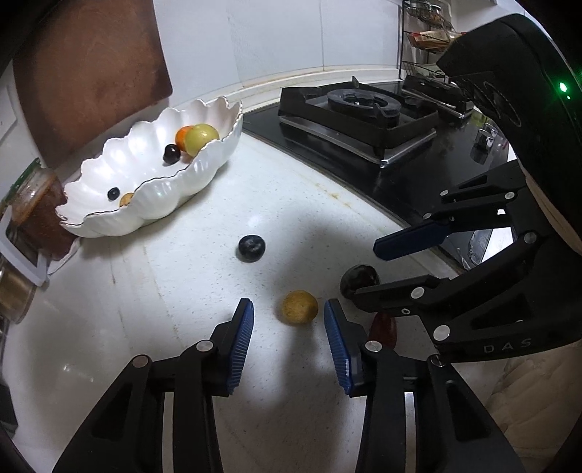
Between the black gas stove and the dark brown fruit seen at [359, 278], the more distant from the lens is the black gas stove.
Between the white scalloped bowl and the dark red fruit seen at [383, 324], the more distant from the lens is the white scalloped bowl.
Between the small yellow fruit seen at [299, 306] and the dark blue berry, the more distant from the lens is the dark blue berry.
